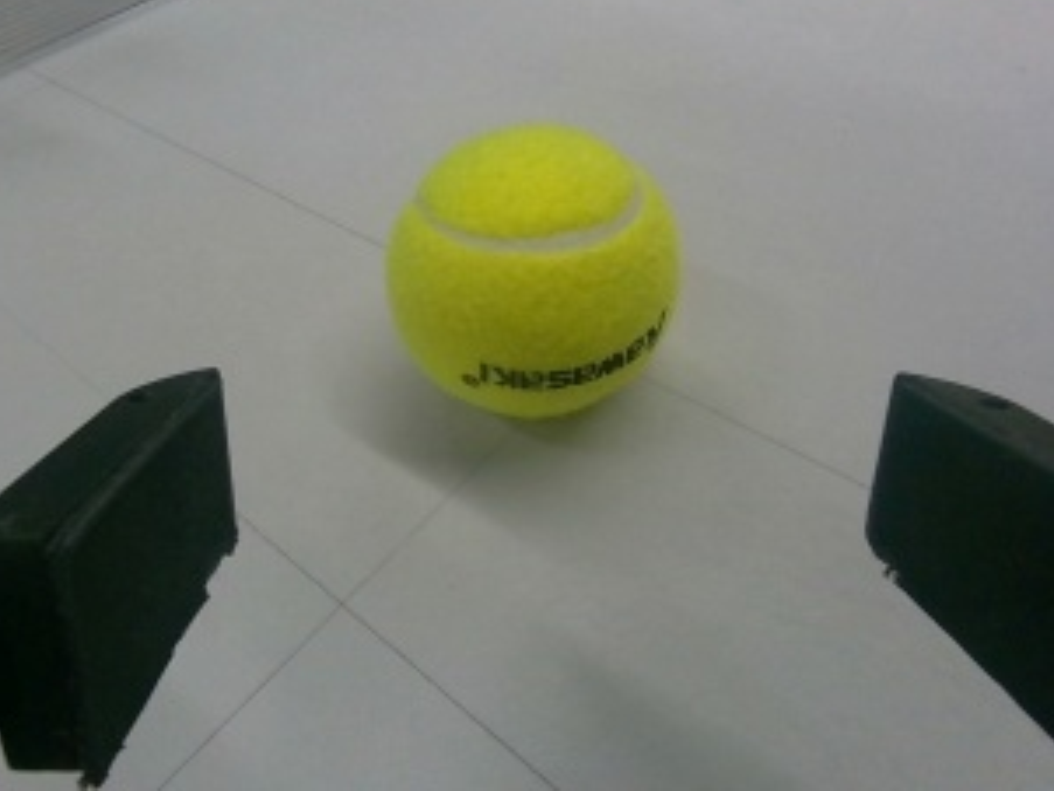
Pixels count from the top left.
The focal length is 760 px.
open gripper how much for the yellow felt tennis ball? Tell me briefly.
The width across the yellow felt tennis ball works out to 6.1 cm.
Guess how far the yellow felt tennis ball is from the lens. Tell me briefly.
The yellow felt tennis ball appears at a camera distance of 14.7 cm.
